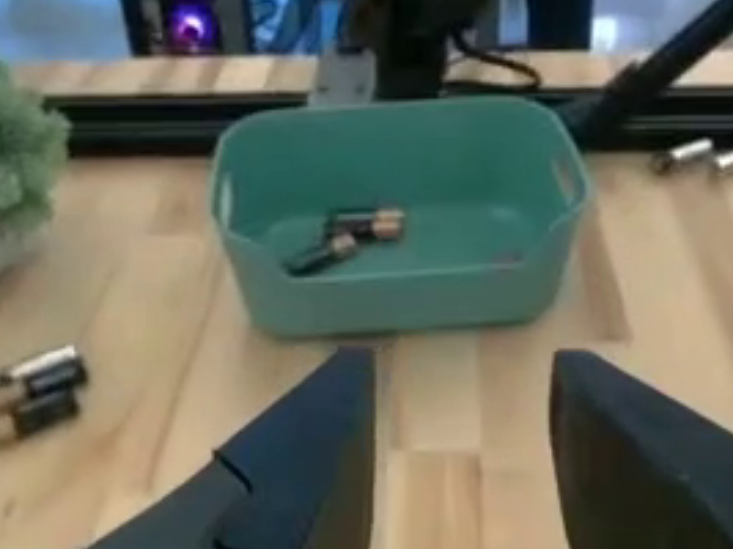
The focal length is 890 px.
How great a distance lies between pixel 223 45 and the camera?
2.18 meters

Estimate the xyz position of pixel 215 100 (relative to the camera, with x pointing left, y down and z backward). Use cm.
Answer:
(12.2, -14.2, -71.8)

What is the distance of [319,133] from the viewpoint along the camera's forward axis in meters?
0.56

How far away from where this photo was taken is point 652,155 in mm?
653

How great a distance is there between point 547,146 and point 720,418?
0.627 feet

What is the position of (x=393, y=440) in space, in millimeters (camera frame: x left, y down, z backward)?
(-14, 81, -441)

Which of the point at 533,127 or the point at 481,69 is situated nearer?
the point at 533,127

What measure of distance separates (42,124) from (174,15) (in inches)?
69.84

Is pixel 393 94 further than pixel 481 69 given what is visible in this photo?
No

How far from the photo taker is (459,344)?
1.621 feet

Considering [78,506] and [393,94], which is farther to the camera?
[393,94]

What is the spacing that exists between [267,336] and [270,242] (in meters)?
0.08

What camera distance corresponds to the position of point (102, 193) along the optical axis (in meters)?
0.65

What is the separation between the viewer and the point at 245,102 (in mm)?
713

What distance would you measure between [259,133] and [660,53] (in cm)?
29.0

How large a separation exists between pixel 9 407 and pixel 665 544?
0.44 m

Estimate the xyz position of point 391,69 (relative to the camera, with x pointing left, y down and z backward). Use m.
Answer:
(-0.018, -0.150, -0.643)

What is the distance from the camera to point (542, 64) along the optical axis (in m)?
0.79

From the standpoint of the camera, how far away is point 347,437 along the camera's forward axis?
0.08m

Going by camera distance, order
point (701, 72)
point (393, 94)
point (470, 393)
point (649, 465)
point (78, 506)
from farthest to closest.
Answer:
point (701, 72) → point (393, 94) → point (470, 393) → point (78, 506) → point (649, 465)

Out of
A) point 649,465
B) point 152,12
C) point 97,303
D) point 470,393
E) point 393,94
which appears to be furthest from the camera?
point 152,12

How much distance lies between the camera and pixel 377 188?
588 mm

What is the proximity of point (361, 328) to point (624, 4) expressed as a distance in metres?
2.93
